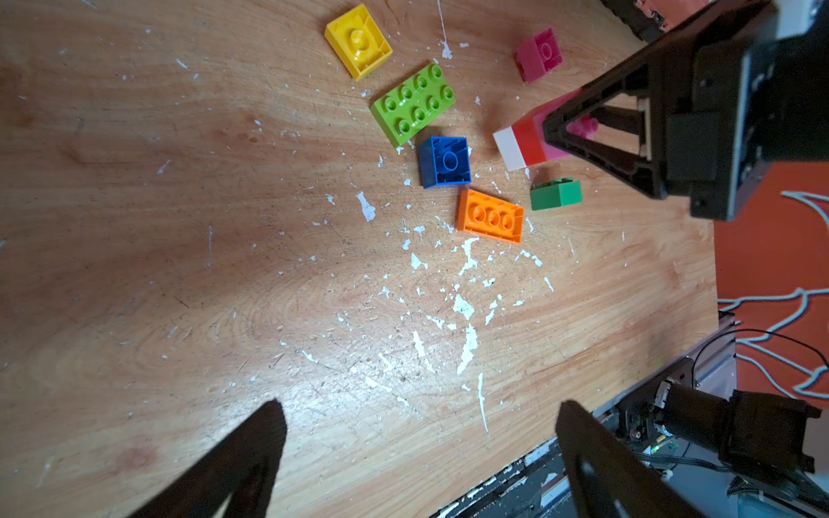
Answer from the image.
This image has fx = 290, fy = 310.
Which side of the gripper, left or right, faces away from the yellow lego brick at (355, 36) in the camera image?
right
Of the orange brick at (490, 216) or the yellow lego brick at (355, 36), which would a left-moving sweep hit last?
the yellow lego brick
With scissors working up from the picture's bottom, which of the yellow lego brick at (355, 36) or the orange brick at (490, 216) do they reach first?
the orange brick
